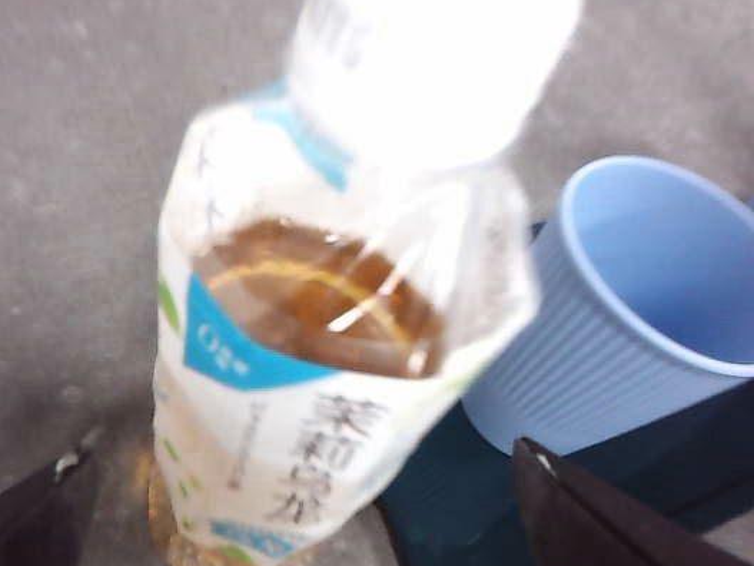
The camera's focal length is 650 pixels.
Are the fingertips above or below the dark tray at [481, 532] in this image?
Above

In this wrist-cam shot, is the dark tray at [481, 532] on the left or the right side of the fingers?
Right

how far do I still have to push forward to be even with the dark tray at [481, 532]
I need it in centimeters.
Approx. 10.3 cm

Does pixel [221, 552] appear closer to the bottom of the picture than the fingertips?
Yes

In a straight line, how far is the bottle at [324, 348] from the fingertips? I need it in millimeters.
Approx. 42 mm

